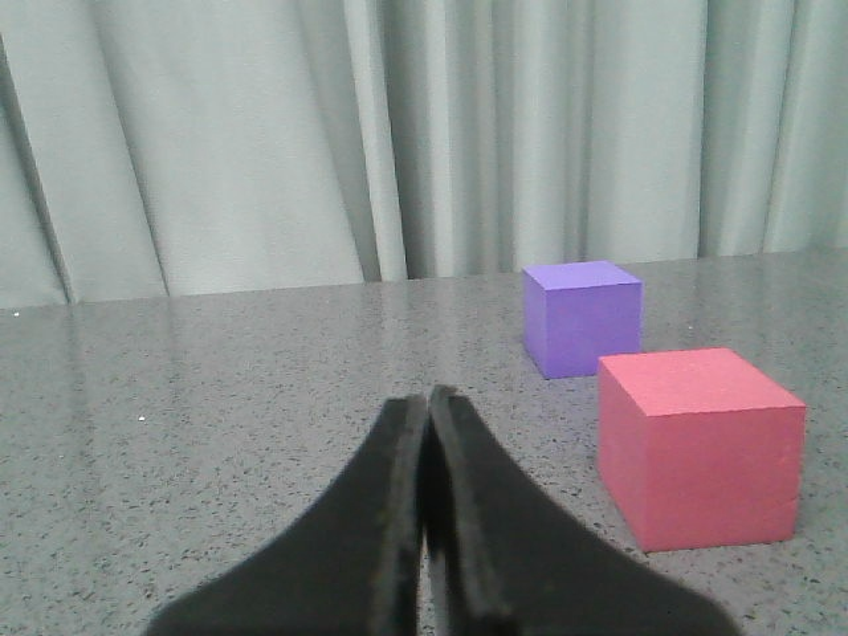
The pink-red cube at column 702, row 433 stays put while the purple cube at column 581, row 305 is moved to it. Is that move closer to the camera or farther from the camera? closer
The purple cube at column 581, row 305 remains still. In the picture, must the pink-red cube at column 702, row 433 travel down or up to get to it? up
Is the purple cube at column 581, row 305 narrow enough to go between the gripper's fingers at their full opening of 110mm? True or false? true
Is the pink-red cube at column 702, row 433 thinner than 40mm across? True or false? false
